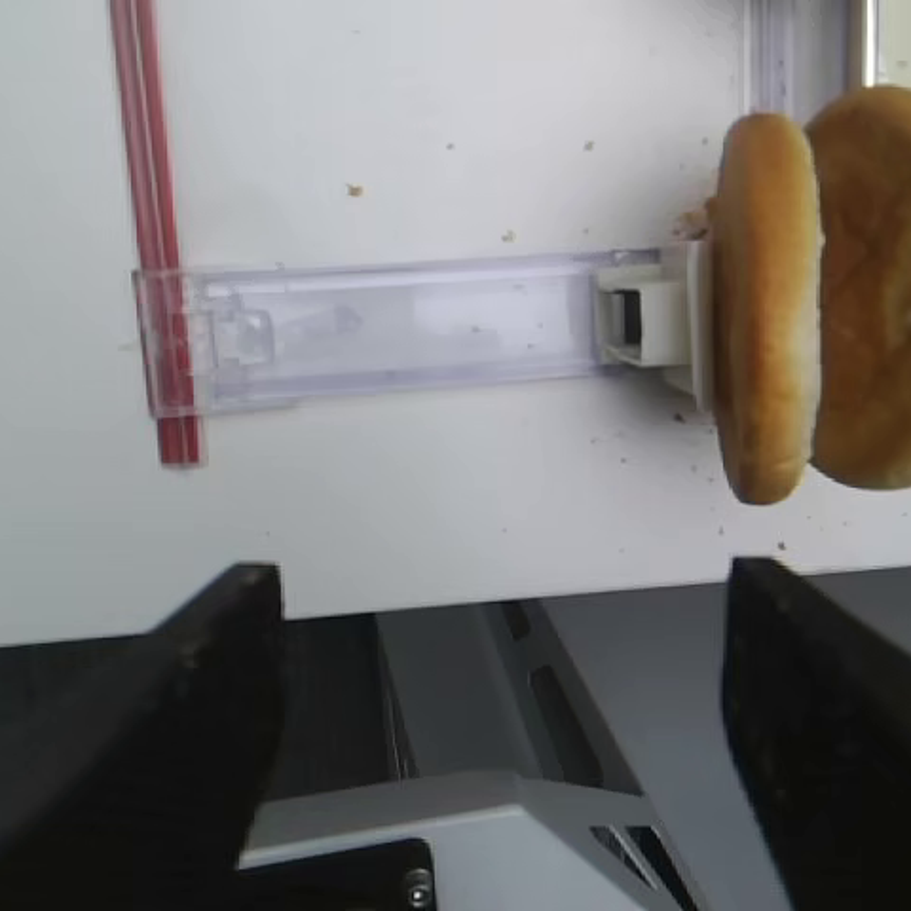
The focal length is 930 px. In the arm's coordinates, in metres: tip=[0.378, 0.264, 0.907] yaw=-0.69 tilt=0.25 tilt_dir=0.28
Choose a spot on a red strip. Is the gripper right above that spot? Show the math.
Red strip: pixel (152, 207)
Where the gripper would land: (426, 423)
Error right in the image ≈ -0.070 m
Error up in the image ≈ 0.059 m
Image right, in the arm's axes = (cos(yaw), sin(yaw)) = (cos(-0.69), sin(-0.69)) = (0.771, -0.637)
Image up, in the arm's axes = (-sin(yaw), cos(yaw)) = (0.637, 0.771)
Move = error right × image right + error up × image up = -0.070 × (0.771, -0.637) + 0.059 × (0.637, 0.771) = (-0.016, 0.090) m
New position = tip + move = (0.378, 0.264) + (-0.016, 0.090) = (0.362, 0.354) m
Length of the move = √((-0.016)² + 0.090²) = 0.091 m
Lined up (within 0.02 m)? 0.091 ≥ 0.02, so no
